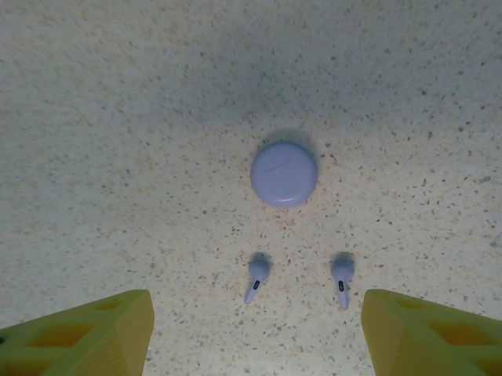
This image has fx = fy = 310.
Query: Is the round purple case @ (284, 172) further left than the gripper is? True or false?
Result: false
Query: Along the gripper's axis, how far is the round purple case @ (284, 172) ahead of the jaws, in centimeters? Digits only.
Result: 13.4
